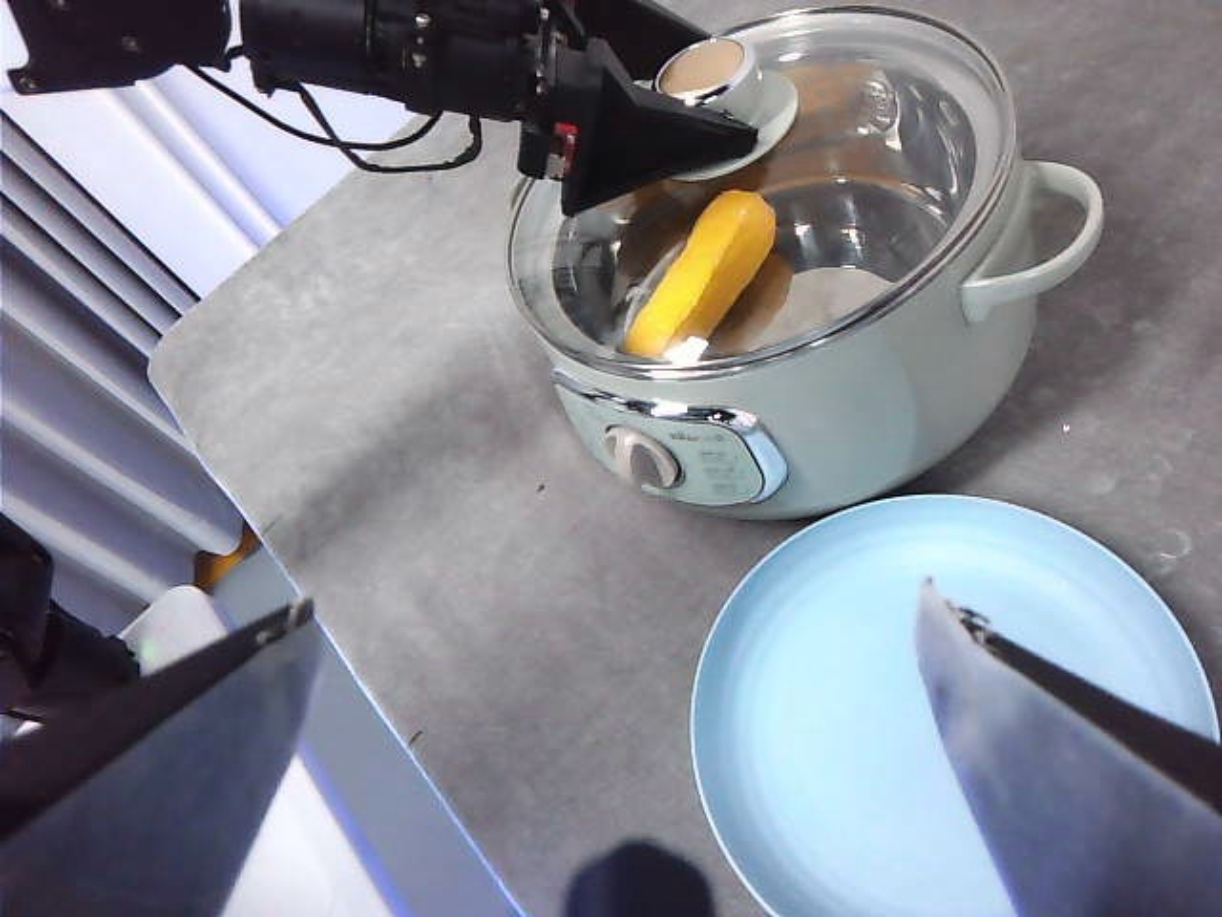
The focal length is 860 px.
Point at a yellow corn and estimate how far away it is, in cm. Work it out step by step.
Position in the image: (701, 274)
Edge pixels: (674, 260), (736, 301)
Size in pixels = √((736 - 674)² + (301 - 260)²) = 74 px
Actual size ≈ 4.1 cm
Distance from the camera = focal length × actual size / size in pixels = 860 × 4.1 / 74 = 47.6 cm
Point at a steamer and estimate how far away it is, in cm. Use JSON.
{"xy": [860, 423], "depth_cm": 36.7}
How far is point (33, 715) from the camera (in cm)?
49.5
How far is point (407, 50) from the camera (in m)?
0.324
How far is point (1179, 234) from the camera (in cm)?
45.5
